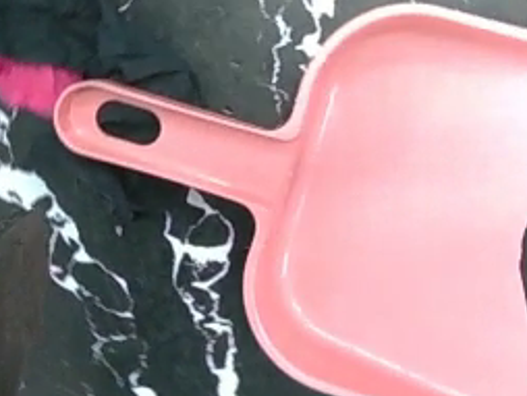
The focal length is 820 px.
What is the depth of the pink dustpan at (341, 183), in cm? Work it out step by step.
Real size ≈ 13.2 cm
Edges: (280, 366), (402, 7)
Size in the image = √((402 - 280)² + (366 - 7)²) = 379 px
Depth = focal length × real size / size in the image = 820 × 13.2 / 379 = 28.6 cm
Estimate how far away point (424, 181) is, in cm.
30.6
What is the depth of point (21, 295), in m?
0.137
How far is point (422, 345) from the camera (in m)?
0.307
